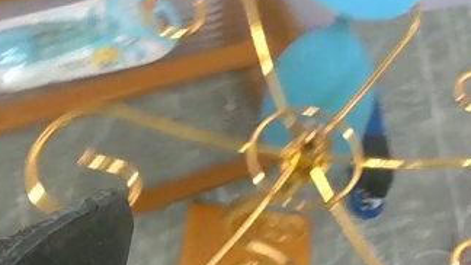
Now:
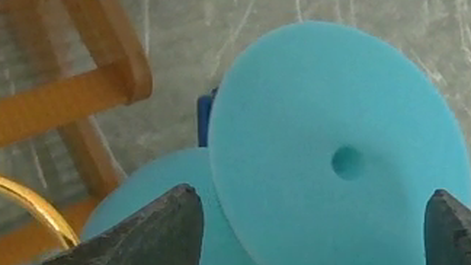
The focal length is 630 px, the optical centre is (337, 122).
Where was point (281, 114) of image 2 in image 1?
out of view
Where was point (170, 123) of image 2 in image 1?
hidden
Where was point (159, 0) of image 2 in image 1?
hidden
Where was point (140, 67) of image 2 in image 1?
[294, 29]
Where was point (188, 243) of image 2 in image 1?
on the gripper
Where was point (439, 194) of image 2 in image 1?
on the gripper
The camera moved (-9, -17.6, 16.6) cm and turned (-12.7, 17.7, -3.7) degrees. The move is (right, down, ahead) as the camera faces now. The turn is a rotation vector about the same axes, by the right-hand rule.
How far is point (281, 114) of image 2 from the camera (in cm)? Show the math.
Same point in image 1: out of view, so can't triangulate
Depth by eye ≈ 15.1 cm
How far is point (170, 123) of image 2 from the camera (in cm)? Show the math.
Same point in image 1: hidden, so can't triangulate
Depth by eye ≈ 49.3 cm
